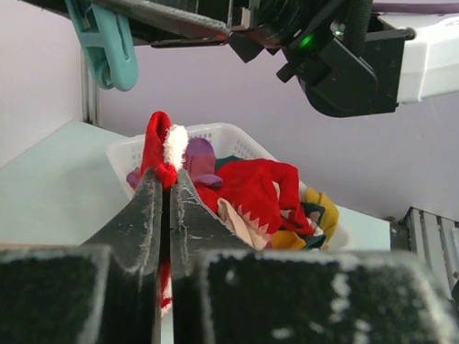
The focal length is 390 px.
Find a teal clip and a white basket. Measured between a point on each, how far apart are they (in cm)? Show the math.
Teal clip: at (101, 26), depth: about 15.4 cm
White basket: at (228, 137), depth: about 75.9 cm
Difference across the image: about 14.7 cm
Depth difference = 75.9 - 15.4 = 60.5 cm
Total distance = sqrt(difference across the image^2 + depth difference^2) = sqrt(14.7^2 + 60.5^2) = 62.3 cm
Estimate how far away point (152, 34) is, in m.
0.19
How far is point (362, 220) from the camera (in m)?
0.71
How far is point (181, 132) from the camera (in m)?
0.14
